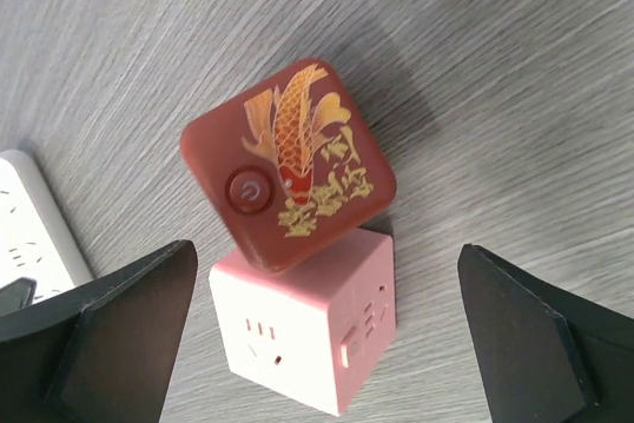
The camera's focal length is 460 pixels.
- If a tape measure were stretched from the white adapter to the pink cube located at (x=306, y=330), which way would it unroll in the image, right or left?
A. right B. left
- A.
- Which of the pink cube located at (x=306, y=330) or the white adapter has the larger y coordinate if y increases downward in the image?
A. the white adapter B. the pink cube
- B.
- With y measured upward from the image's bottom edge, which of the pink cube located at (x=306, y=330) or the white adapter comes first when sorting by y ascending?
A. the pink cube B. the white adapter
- A.
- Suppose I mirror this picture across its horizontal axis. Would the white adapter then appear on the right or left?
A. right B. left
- B.
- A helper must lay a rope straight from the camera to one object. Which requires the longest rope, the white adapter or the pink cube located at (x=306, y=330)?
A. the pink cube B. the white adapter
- B.
